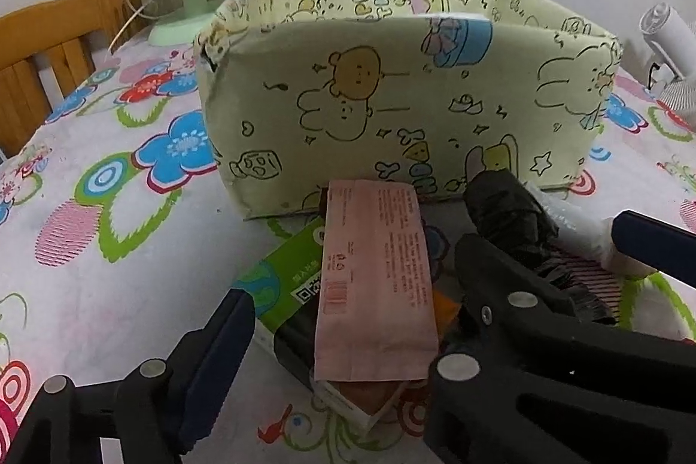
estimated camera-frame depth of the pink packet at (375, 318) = 11.3 centimetres
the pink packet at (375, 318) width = 3.8 centimetres
